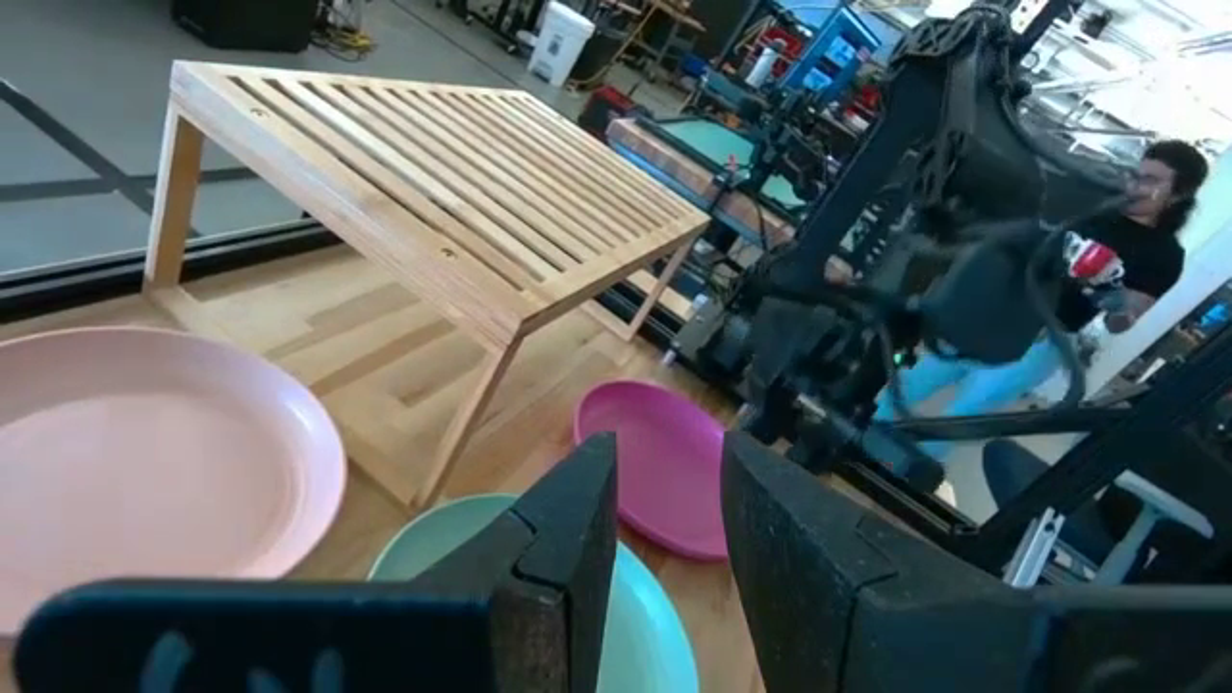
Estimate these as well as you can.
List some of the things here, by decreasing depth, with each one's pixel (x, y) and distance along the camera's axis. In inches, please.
1. white bin: [563, 35], 196.5 in
2. black office chair: [1109, 532], 68.9 in
3. pink plate: [668, 447], 23.6 in
4. green plate: [645, 649], 15.4 in
5. pink plate: [126, 451], 13.3 in

